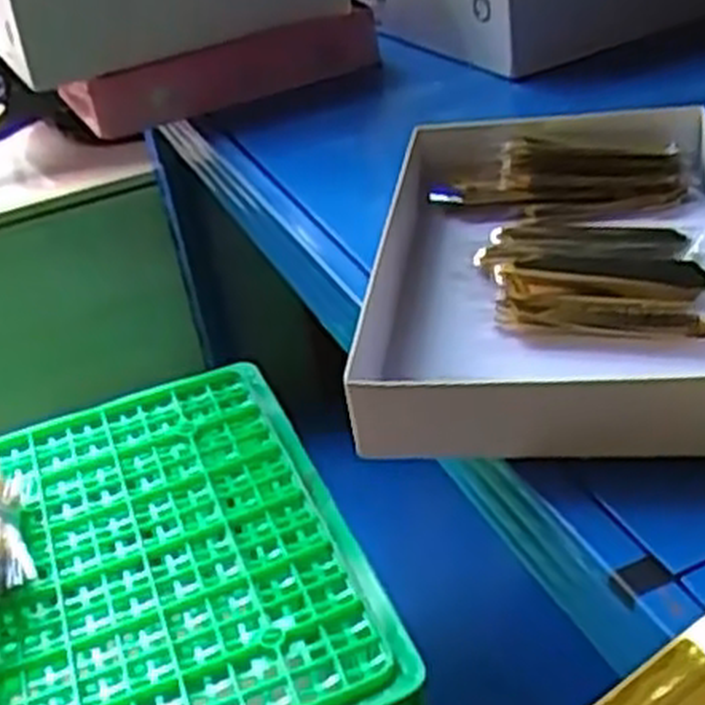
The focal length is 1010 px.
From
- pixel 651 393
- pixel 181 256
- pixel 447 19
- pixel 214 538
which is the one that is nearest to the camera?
pixel 651 393

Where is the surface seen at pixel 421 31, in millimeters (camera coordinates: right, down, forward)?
(71, -329, 1025)

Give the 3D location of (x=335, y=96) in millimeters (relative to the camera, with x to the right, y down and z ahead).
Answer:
(-16, -243, 954)

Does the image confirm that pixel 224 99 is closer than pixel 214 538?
No

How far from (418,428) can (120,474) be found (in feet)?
1.681

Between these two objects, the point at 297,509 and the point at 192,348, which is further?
the point at 192,348

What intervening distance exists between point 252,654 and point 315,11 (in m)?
0.603

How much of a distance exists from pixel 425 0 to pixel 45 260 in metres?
0.592

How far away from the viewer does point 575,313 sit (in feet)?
1.820

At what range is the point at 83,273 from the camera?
4.301 ft

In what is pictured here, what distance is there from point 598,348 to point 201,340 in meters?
0.924

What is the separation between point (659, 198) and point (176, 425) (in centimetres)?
51.5

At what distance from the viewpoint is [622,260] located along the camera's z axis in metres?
0.588

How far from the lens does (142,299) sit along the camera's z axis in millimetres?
1341

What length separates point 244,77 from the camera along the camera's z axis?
98.0 cm

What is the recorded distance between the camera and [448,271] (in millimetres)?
628

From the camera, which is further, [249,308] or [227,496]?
[249,308]

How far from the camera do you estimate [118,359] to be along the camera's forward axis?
1.391 meters

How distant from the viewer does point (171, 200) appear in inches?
48.38

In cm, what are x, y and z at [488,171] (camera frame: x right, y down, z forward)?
(9.5, -12.6, 69.5)

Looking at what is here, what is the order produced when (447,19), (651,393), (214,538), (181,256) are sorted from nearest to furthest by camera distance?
(651,393)
(214,538)
(447,19)
(181,256)

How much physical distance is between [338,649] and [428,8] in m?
0.631

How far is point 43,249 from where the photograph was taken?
4.204ft
